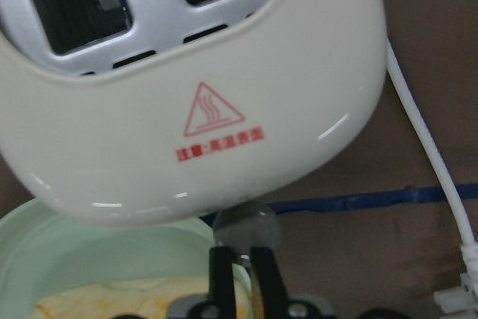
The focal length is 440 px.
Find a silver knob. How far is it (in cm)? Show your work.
Pixel: (242, 223)
Edge pixels: (225, 245), (275, 214)
Span in the image = √((275 − 225)² + (245 − 214)²) = 59 px
Physical span ≈ 2.1 cm
Depth = focal length × physical span / span in the image = 440 × 2.1 / 59 = 15.7 cm
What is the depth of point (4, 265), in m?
0.29
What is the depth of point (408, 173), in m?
0.28
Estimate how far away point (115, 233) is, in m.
0.28
